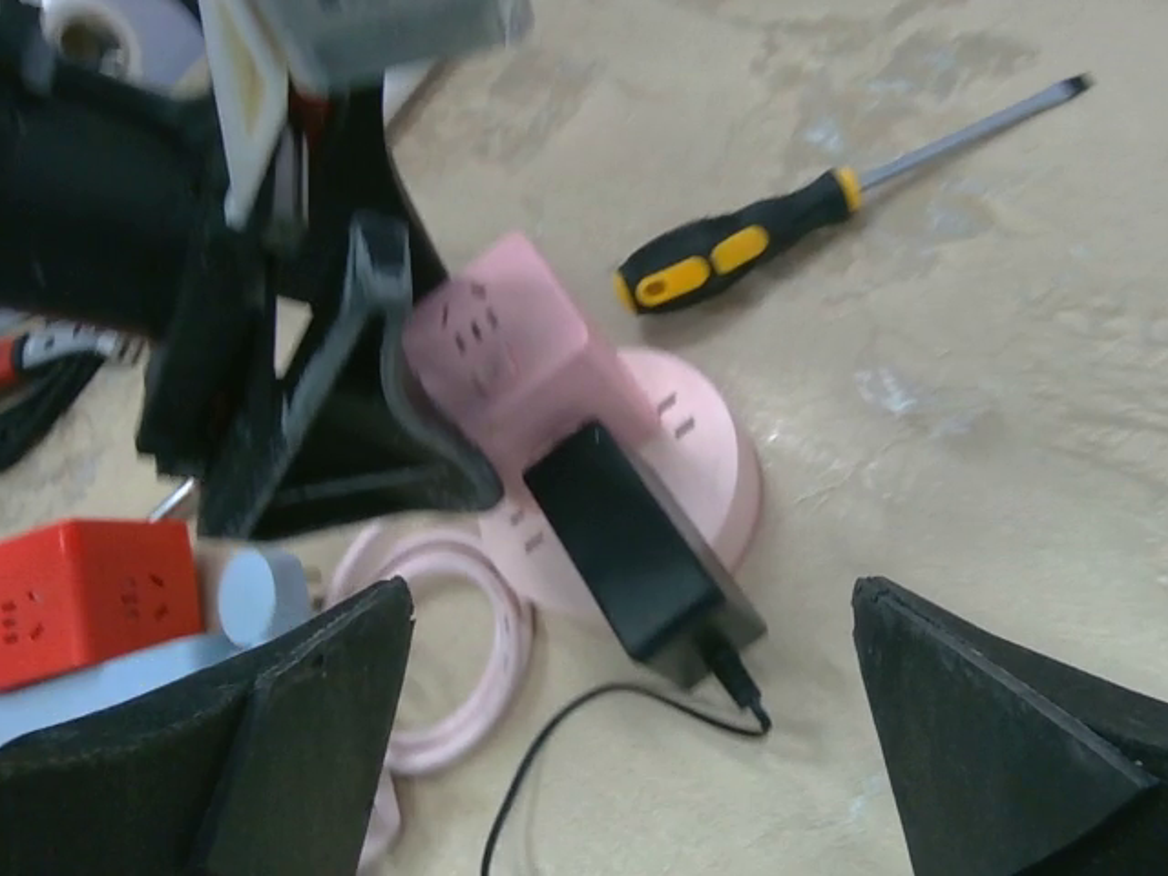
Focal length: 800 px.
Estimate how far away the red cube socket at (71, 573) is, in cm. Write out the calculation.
True span ≈ 6.2 cm
Edge pixels: (57, 522), (97, 663)
Span in pixels = sqrt((97 - 57)^2 + (663 - 522)^2) = 147 px
Depth = focal length * true span / span in pixels = 800 * 6.2 / 147 = 33.7 cm
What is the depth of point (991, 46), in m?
0.331
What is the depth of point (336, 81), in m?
0.136
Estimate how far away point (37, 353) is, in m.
0.471
